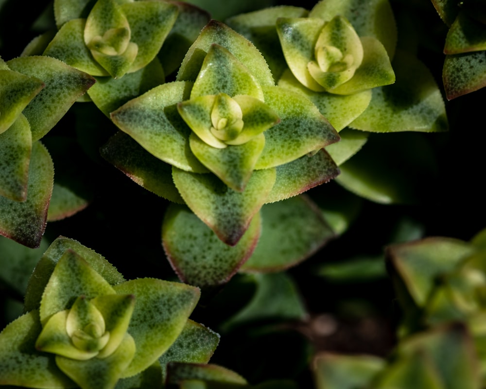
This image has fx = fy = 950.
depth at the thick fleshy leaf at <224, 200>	14.0 cm
